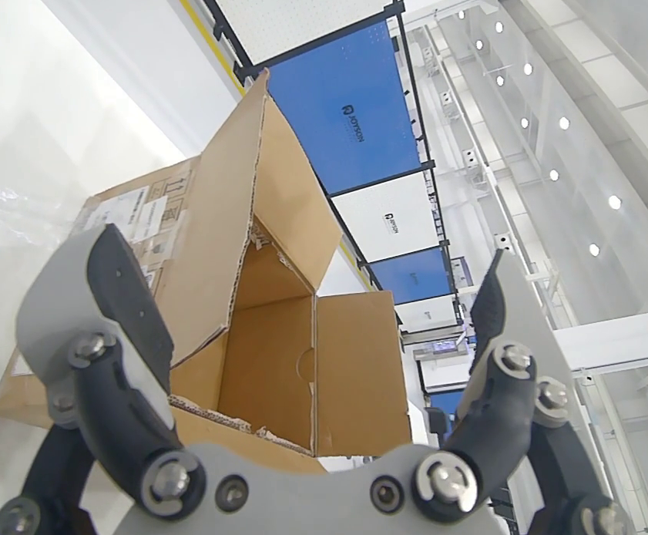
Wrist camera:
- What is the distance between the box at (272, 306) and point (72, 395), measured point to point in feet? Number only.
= 1.7
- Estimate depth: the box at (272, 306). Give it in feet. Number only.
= 2.0
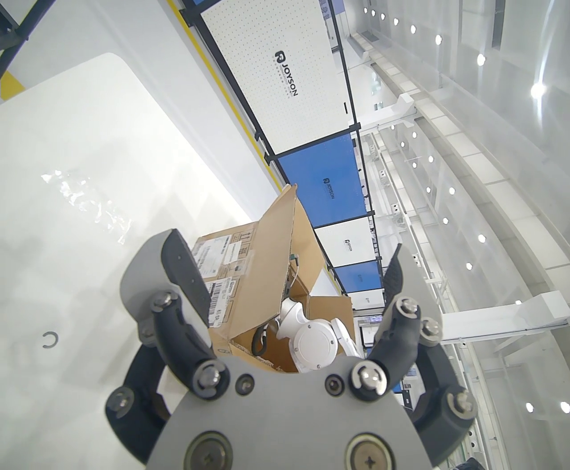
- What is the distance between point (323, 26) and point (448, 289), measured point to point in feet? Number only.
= 22.5
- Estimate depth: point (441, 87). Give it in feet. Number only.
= 18.6
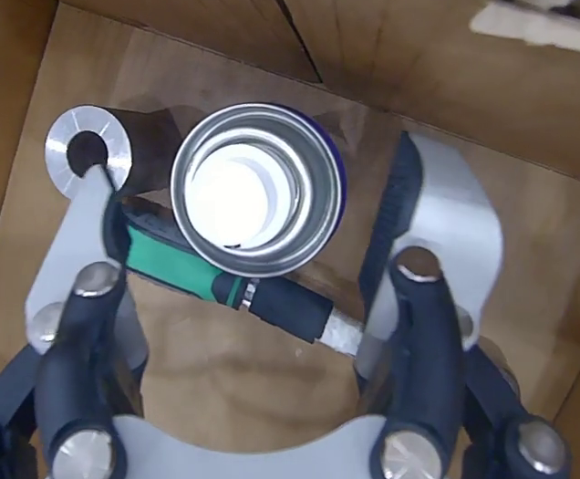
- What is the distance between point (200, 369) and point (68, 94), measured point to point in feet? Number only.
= 0.5
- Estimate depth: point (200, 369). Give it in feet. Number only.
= 0.8
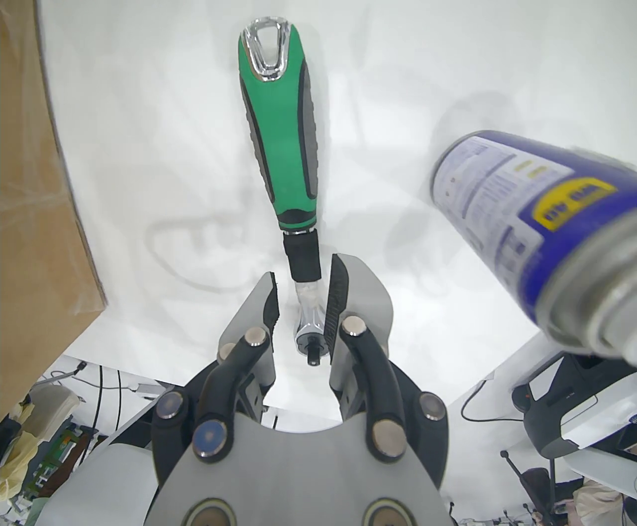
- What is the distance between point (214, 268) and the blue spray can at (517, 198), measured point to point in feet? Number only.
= 0.6
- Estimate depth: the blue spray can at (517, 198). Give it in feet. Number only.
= 0.2
